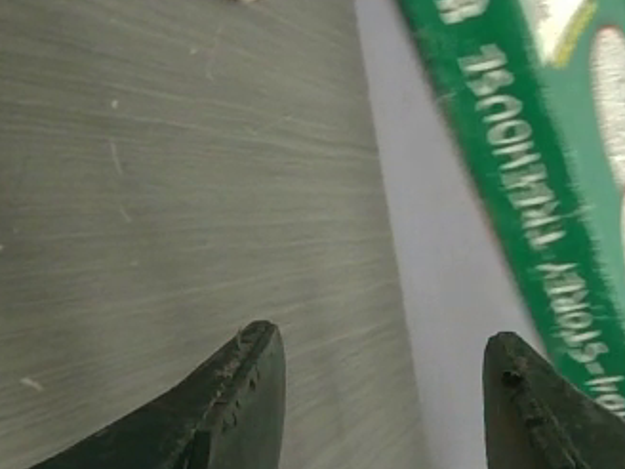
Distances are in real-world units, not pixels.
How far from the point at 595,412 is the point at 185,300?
32.4 centimetres

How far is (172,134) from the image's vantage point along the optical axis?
422mm

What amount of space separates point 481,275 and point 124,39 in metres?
0.406

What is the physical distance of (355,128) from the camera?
0.675m

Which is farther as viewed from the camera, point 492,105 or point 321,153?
point 321,153

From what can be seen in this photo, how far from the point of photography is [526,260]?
0.180 metres

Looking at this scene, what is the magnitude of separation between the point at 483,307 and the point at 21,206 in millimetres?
470

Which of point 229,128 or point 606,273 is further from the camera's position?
point 229,128

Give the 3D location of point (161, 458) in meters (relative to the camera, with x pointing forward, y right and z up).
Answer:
(0.087, -0.015, -0.023)

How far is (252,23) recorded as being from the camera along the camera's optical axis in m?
0.530

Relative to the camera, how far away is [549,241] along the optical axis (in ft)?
0.580

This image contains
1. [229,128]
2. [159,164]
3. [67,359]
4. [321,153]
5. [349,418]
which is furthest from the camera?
[321,153]

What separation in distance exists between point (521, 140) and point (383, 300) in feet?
1.675

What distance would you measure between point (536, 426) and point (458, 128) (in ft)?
0.288

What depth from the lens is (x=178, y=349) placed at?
0.394 m

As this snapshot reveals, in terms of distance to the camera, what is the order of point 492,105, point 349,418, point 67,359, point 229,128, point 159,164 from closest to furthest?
point 492,105 < point 67,359 < point 159,164 < point 229,128 < point 349,418

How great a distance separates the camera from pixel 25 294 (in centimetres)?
31.4

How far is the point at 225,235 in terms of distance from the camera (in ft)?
1.493

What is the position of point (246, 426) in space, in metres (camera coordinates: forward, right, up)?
(0.109, -0.008, -0.025)

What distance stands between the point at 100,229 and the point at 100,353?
5.2 centimetres

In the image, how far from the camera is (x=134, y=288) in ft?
1.222

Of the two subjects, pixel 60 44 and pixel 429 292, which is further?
pixel 429 292

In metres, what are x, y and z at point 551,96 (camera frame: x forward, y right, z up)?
(0.166, 0.049, 0.028)
